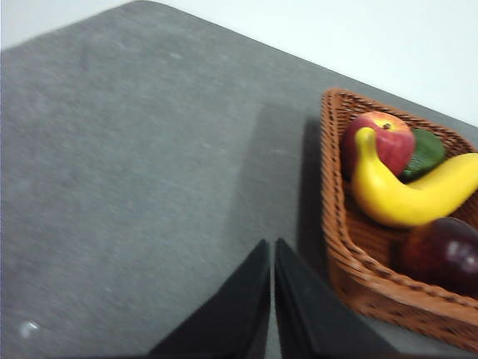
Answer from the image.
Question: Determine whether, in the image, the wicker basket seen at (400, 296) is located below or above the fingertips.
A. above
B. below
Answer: B

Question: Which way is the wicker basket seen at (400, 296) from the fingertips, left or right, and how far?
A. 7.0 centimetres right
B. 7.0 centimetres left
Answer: A

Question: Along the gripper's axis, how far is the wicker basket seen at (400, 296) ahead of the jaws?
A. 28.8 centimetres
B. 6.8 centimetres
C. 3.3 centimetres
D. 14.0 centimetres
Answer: B

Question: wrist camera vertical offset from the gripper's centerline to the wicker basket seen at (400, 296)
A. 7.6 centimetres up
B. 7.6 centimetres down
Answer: B

